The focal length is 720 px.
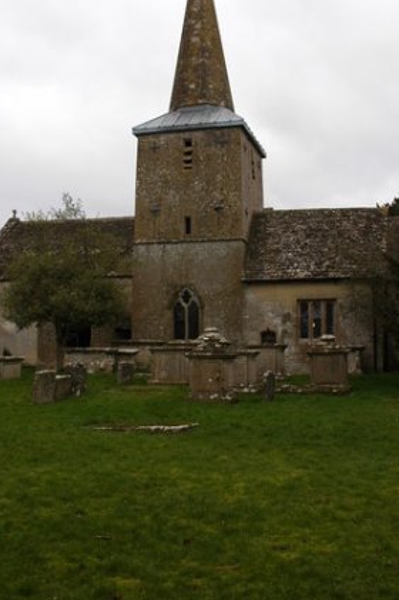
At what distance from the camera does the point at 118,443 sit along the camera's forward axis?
12.1 metres

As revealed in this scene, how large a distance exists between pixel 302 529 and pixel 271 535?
36 centimetres

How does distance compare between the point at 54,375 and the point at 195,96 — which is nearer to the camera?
the point at 54,375

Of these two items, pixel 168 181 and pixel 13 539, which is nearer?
pixel 13 539

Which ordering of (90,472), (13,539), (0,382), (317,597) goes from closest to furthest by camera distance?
(317,597), (13,539), (90,472), (0,382)

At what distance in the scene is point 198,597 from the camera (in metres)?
6.05

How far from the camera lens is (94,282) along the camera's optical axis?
27.9 meters

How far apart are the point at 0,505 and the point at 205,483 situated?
8.47 ft

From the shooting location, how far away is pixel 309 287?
29.8 meters

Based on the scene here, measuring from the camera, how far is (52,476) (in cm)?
967

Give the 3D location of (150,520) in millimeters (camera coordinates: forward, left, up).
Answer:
(7888, 528, -2369)

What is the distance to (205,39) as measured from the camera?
32.8m

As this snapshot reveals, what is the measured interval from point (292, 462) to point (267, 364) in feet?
45.6

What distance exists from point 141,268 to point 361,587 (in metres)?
26.1

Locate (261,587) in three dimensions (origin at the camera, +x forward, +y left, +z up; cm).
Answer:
(618, -52, -241)

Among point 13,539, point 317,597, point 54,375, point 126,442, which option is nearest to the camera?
point 317,597

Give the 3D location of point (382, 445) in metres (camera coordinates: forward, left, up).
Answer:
(11.97, -3.01, -2.38)

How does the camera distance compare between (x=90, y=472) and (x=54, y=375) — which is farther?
(x=54, y=375)

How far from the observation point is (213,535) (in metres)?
7.44

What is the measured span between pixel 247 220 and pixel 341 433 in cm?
1990

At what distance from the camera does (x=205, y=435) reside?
13125 mm

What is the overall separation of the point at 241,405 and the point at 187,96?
65.1 ft

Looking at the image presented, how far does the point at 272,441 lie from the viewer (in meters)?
12.5
